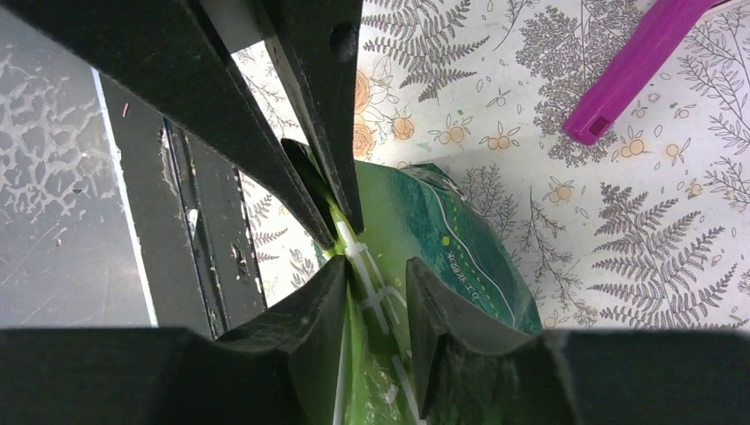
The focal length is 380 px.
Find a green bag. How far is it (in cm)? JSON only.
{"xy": [423, 221], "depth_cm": 18.3}
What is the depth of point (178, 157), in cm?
35.7
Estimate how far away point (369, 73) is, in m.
0.315
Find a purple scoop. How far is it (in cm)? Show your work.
Pixel: (665, 26)
Opposite edges: (622, 48), (653, 75)
Apparent size = sqrt((653 - 622)^2 + (75 - 48)^2) = 41 px
True size ≈ 2.7 cm
Depth = focal length * true size / apparent size = 380 * 2.7 / 41 = 25.0 cm
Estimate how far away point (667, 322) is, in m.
0.292
